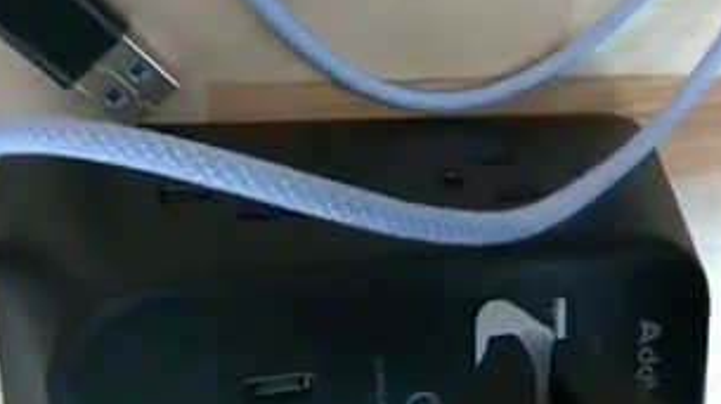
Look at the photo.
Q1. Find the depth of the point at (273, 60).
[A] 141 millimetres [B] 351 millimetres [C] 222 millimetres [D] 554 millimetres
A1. A

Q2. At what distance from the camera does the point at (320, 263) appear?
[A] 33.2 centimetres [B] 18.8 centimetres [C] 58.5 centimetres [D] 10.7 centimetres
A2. D

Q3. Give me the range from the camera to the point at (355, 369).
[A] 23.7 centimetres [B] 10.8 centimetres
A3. B

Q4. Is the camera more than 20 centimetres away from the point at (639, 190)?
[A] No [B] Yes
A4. A

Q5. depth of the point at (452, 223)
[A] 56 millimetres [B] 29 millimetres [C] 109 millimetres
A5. C

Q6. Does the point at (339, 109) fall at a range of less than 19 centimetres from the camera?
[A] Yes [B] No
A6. A

